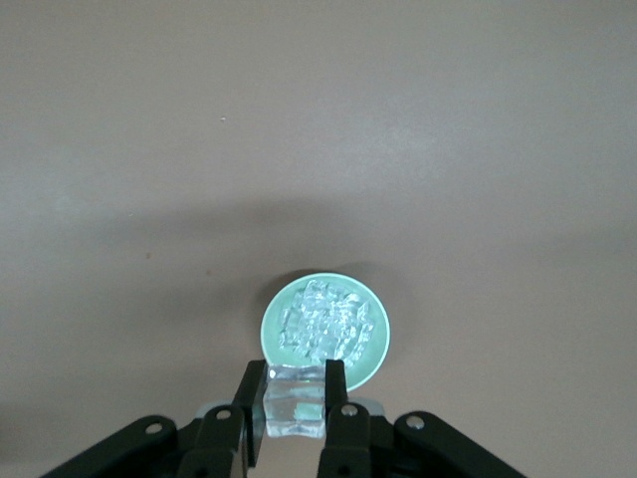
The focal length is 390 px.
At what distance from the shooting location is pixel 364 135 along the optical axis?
1.382ft

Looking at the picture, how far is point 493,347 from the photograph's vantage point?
1.512 ft

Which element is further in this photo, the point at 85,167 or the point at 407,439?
the point at 85,167

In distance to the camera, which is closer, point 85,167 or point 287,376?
point 287,376

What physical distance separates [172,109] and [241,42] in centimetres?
10.2

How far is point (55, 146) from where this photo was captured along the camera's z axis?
41.9 cm

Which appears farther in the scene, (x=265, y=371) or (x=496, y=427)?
(x=496, y=427)

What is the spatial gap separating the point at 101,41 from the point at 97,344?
1.113ft

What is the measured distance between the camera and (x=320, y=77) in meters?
0.411

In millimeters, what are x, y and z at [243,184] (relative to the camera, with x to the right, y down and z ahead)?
(-86, -62, 428)

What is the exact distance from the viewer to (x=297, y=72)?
0.410 metres

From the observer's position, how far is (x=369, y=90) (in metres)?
0.414

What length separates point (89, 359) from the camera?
1.501 feet

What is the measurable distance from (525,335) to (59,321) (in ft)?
1.817

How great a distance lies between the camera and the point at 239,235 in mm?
436

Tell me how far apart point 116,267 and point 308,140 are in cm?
26.2

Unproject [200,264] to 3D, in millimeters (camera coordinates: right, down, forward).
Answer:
(-138, 27, 441)

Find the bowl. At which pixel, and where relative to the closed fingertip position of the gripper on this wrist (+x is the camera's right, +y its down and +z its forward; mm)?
[325,328], offset (17, 37, 264)
